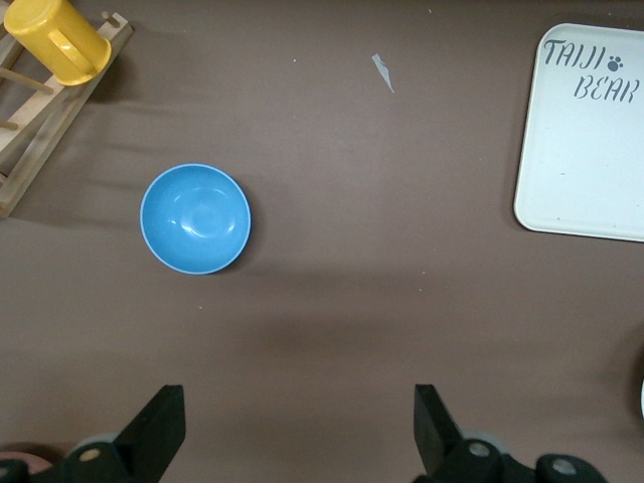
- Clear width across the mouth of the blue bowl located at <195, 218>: 123 mm
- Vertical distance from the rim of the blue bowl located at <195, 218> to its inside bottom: 39 mm
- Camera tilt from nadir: 6°
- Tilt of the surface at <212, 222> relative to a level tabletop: 2°
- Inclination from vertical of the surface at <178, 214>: 59°
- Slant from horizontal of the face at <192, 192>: 31°
